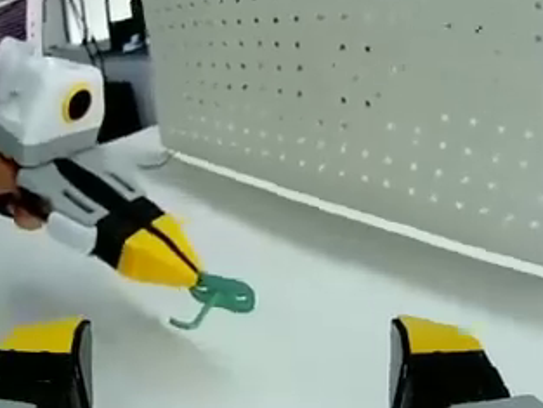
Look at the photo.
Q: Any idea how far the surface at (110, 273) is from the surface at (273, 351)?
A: Looks like 17.4 cm.
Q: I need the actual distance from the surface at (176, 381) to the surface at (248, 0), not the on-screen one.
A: Best guess: 36.5 cm.
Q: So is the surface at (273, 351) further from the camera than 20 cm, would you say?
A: yes
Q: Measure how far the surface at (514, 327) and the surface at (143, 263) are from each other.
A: My estimate is 28.2 cm.
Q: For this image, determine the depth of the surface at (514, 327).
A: I'd say 23.8 cm.
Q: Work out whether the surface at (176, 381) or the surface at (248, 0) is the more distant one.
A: I'd go with the surface at (248, 0).
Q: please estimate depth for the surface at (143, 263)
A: That's 20.5 cm.
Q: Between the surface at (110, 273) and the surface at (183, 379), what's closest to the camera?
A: The surface at (183, 379), by the look of it.
